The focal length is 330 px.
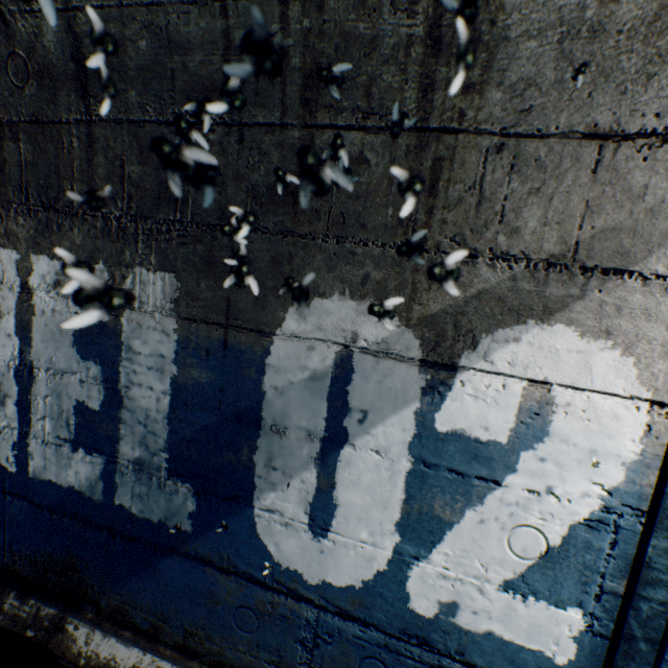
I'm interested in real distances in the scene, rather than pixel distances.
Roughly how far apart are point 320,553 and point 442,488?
510 mm

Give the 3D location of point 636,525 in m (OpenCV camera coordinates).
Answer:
(0.85, 0.54, 0.94)

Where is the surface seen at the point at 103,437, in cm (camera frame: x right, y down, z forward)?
(-97, 44, 141)

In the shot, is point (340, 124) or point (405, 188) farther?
point (340, 124)

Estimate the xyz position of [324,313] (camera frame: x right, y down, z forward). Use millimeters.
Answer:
(-33, -68, 1111)

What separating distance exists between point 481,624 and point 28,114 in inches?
97.3

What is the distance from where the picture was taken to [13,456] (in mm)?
1559

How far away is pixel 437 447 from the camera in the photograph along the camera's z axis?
1.06 meters

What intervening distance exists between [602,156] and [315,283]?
0.85 meters

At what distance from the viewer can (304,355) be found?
45.0 inches

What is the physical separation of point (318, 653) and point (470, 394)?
1140mm

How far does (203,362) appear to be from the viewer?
125 cm

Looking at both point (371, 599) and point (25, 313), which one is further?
point (25, 313)

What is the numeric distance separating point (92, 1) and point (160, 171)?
21.2 inches

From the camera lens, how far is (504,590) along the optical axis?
1.05 metres

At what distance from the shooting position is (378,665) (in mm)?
1190

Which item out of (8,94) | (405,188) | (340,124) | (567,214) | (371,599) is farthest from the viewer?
(8,94)

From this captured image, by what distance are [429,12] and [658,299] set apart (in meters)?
0.96

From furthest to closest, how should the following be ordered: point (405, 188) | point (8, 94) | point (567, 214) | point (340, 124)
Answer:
1. point (8, 94)
2. point (340, 124)
3. point (567, 214)
4. point (405, 188)

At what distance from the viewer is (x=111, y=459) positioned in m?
1.41

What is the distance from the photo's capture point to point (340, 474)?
1153mm

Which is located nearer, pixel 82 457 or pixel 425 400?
pixel 425 400

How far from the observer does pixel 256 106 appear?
3.51 ft
